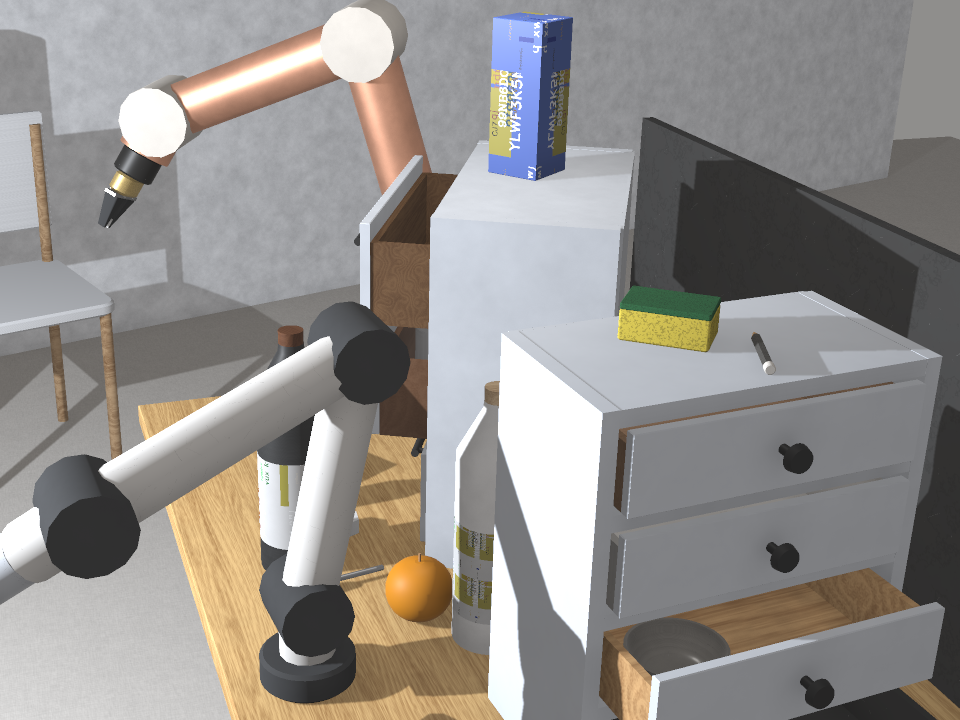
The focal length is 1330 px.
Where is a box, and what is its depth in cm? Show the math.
Location: (529, 94)
Opposite edges: (525, 178), (533, 13)
Apparent size = √((533 - 525)² + (178 - 13)²) = 165 px
Real size ≈ 20.1 cm
Depth = focal length · real size / apparent size = 1330 · 20.1 / 165 = 162.0 cm
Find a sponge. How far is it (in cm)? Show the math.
Location: (669, 318)
Opposite edges: (619, 312), (717, 325)
Apparent size = √((717 - 619)² + (325 - 312)²) = 99 px
Real size ≈ 9.2 cm
Depth = focal length · real size / apparent size = 1330 · 9.2 / 99 = 123.6 cm
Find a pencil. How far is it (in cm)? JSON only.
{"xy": [763, 354], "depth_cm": 121.8}
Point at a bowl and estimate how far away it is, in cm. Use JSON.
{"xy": [673, 644], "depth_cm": 130.7}
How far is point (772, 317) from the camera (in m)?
1.34
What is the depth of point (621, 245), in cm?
149.9
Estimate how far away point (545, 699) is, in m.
1.29
